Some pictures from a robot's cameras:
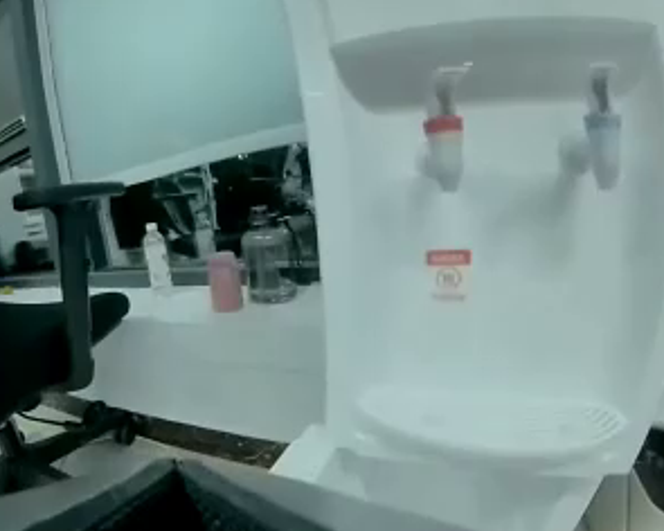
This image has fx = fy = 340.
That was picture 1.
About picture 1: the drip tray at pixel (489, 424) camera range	268 mm
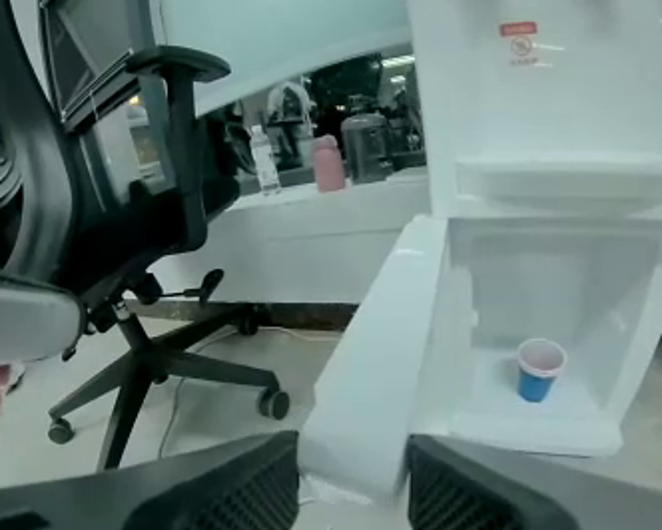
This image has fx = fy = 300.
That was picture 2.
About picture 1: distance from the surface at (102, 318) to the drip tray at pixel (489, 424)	627 mm
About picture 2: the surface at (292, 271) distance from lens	797 mm
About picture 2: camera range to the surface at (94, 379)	606 mm
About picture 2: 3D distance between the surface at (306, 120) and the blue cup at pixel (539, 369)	1090 mm
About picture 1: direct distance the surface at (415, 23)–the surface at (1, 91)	1746 mm
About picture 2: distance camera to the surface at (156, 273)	1048 mm
